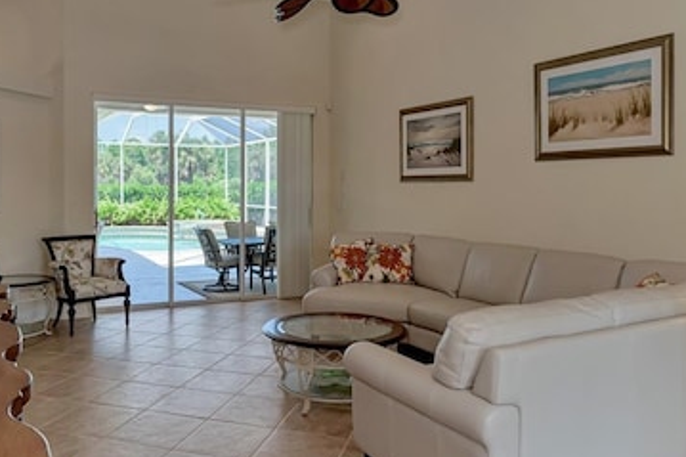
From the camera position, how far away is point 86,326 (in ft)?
19.4

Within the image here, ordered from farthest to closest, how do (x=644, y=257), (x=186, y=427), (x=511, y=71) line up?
(x=511, y=71)
(x=644, y=257)
(x=186, y=427)

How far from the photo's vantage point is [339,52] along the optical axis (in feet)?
23.9

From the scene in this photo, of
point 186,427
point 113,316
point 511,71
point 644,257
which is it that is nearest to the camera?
point 186,427

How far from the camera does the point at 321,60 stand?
7417 mm

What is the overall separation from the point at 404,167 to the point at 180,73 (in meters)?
2.71

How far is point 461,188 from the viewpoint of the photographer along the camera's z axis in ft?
18.5

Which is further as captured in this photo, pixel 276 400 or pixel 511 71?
pixel 511 71

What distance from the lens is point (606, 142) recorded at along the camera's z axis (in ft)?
14.3

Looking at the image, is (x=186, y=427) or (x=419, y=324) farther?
(x=419, y=324)

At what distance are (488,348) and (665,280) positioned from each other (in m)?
1.97

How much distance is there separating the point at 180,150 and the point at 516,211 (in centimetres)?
375

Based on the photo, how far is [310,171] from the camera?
751 centimetres

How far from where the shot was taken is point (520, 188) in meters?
5.07

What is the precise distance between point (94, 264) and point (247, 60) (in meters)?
2.91

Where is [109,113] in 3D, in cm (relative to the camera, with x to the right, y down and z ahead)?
(-257, -126, 633)

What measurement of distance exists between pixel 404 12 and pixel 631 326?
4440mm

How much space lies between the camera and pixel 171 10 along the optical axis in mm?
6418

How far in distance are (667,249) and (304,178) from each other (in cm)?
433

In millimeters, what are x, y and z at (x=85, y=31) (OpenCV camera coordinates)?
(-2696, -2055, 5933)

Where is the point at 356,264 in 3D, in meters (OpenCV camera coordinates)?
(0.11, 0.32, 5.61)

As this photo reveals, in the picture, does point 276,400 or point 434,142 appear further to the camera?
point 434,142

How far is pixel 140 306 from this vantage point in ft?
22.0
